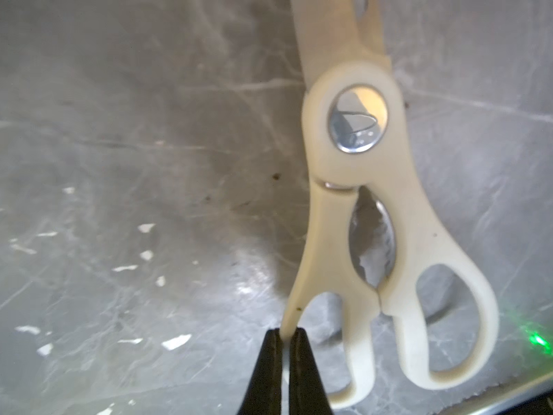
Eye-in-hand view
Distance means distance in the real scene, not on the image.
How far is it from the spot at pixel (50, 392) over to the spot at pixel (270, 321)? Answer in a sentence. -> The segment joining the spot at pixel (50, 392) and the spot at pixel (270, 321) has a length of 5.6 inches.
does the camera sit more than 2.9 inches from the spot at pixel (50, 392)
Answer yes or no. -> Yes
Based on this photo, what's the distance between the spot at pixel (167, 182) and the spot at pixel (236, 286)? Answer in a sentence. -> Measured in 3D, the distance from the spot at pixel (167, 182) to the spot at pixel (236, 286) is 2.1 inches.
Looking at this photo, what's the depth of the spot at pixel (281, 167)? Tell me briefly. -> The depth of the spot at pixel (281, 167) is 3.6 inches.
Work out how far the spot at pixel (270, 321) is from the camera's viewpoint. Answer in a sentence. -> The z-distance from the camera to the spot at pixel (270, 321) is 4.6 inches.
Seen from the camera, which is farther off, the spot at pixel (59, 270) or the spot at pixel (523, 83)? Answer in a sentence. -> Measured from the camera, the farther of the spot at pixel (59, 270) and the spot at pixel (523, 83) is the spot at pixel (59, 270).
